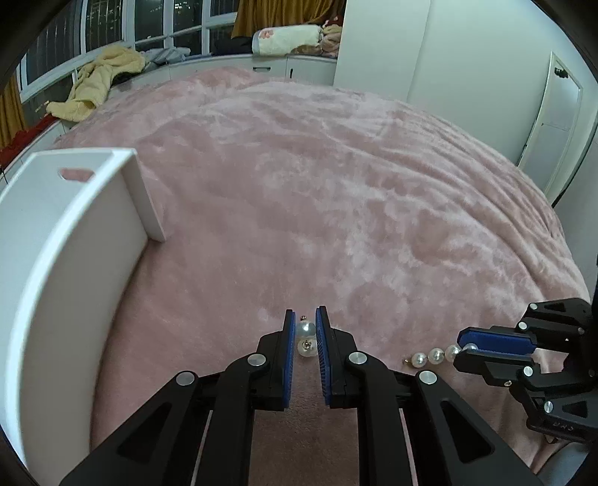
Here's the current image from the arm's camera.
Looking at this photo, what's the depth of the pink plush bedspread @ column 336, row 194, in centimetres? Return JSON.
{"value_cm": 23.8}
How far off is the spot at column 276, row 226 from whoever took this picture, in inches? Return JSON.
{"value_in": 8.0}
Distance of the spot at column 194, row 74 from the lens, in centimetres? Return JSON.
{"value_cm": 42.7}
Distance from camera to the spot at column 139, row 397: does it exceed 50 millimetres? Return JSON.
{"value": true}
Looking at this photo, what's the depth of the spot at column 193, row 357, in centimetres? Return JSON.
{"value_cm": 13.1}
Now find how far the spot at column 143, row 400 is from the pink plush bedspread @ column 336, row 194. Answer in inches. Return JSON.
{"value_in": 10.1}
